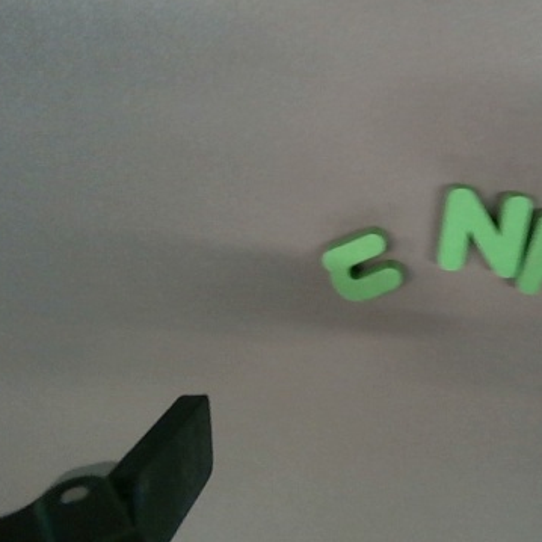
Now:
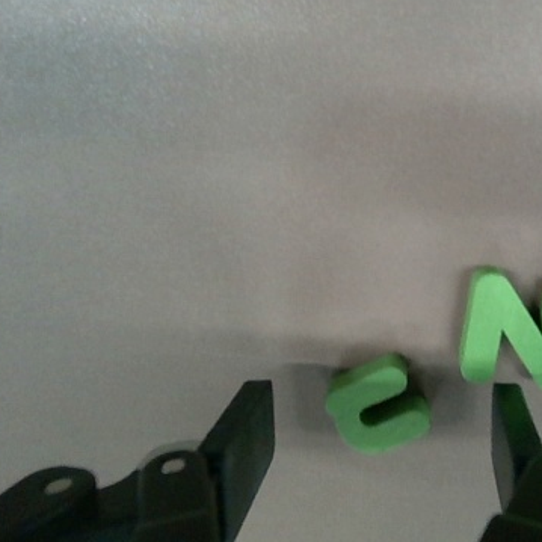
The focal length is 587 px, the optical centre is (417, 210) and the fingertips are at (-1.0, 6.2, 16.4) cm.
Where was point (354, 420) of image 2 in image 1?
[343, 274]
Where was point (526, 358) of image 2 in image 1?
[487, 253]
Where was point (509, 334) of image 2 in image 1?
[475, 235]
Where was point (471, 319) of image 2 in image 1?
[446, 223]
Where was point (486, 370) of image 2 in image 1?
[456, 262]
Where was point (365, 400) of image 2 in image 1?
[353, 259]
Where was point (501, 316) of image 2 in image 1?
[469, 221]
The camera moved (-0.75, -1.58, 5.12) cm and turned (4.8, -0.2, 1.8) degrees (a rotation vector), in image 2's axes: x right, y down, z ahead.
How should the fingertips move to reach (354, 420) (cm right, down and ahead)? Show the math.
Match in image 1: (343, 274)
Lens distortion: small
Without the rotation = (343, 274) rotated by (-4.8, 0.2, -1.8) degrees = (347, 327)
Disparity in y = 327 - 420 = -93 px
Pixels from centre = 327 - 210 = 117 px
Depth = (focal length * move down - pixels from centre * move ahead) / disparity = (587 * (-1.58) - 117 * 5.12) / (-93) = (-927.46 - 599.04) / (-93) = -1526.5 / (-93) = 16.4 cm
Right of the camera = (x - centre x) * depth / focal length = (354 - 417) * 16.4 / 587 = -1.8 cm
Down from the camera = (y - centre y) * depth / focal length = (420 - 210) * 16.4 / 587 = 5.9 cm
Offset = (right, down, depth) - fingertips = (-1.8, 5.9, 16.4) - (-1.0, 6.2, 16.4) = (-0.8, -0.3, 0.0) cm
Between the fingers? yes
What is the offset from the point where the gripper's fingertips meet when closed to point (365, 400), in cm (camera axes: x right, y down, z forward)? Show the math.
Match in image 1: (353, 259)
Lens distortion: small
Without the rotation = (353, 259) rotated by (-4.8, 0.2, -1.8) degrees = (357, 311)
Disparity in y = 311 - 400 = -89 px
Pixels from centre = 311 - 210 = 101 px
Depth = (focal length * move down - pixels from centre * move ahead) / disparity = (587 * (-1.58) - 101 * 5.12) / (-89) = (-927.46 - 517.12) / (-89) = -1444.58 / (-89) = 16.2 cm
Right of the camera = (x - centre x) * depth / focal length = (365 - 417) * 16.2 / 587 = -1.4 cm
Down from the camera = (y - centre y) * depth / focal length = (400 - 210) * 16.2 / 587 = 5.2 cm
Offset = (right, down, depth) - fingertips = (-1.4, 5.2, 16.2) - (-1.0, 6.2, 16.4) = (-0.4, -1.0, -0.2) cm
Between the fingers? yes
